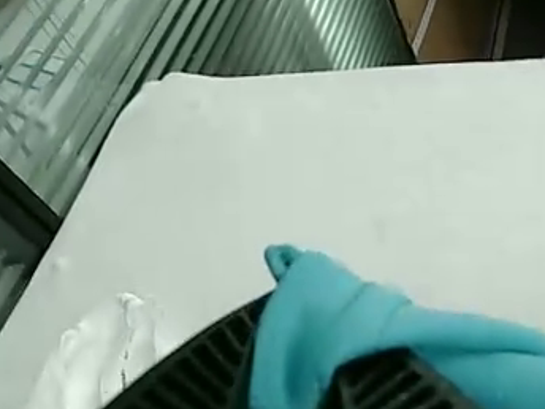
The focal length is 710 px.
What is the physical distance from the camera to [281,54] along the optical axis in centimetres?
109.1

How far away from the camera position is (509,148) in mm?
511

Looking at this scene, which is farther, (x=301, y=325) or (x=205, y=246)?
(x=205, y=246)

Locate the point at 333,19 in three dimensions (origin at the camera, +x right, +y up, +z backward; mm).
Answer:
(108, 325, -1263)

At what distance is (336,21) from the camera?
1276 millimetres

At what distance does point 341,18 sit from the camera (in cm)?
128.9

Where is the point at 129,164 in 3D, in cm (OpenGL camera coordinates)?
(-13.0, 3.7, -66.6)

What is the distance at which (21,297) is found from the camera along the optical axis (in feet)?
1.993

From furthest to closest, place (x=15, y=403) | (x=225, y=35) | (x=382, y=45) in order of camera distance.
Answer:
(x=382, y=45) → (x=225, y=35) → (x=15, y=403)

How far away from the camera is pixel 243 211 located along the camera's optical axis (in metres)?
0.573

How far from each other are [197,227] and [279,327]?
46.3 centimetres

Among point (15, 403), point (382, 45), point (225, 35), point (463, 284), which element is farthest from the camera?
point (382, 45)

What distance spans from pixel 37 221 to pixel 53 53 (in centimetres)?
17.4

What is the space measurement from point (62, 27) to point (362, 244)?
0.389m

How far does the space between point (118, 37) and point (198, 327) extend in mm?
389

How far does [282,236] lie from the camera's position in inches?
21.28

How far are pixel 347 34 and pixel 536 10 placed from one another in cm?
88.8

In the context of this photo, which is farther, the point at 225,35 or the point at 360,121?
the point at 225,35

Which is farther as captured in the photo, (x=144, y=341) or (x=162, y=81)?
(x=162, y=81)

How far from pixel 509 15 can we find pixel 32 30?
1614 millimetres

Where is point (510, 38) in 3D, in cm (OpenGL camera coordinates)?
(64.8, 45.1, -190.8)

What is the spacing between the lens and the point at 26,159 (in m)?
0.662

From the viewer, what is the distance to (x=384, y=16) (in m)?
1.470
